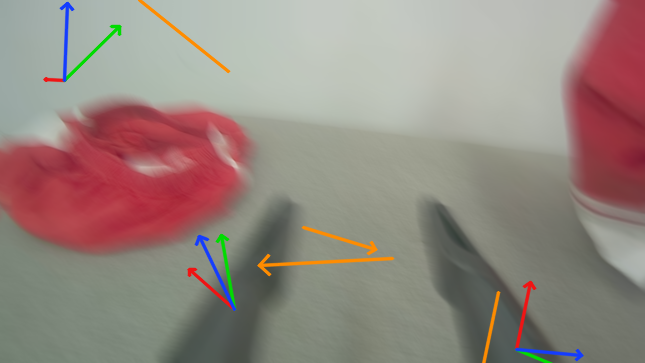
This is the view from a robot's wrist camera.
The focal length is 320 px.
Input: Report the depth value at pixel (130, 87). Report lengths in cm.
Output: 63.2 cm
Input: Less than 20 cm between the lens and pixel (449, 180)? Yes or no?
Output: No
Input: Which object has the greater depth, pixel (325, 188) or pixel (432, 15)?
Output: Pixel (432, 15)
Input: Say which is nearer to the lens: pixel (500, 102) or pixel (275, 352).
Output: Pixel (275, 352)
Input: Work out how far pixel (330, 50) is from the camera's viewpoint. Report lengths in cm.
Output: 56.3 cm
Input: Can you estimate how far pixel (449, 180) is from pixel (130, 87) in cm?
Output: 62.2 cm
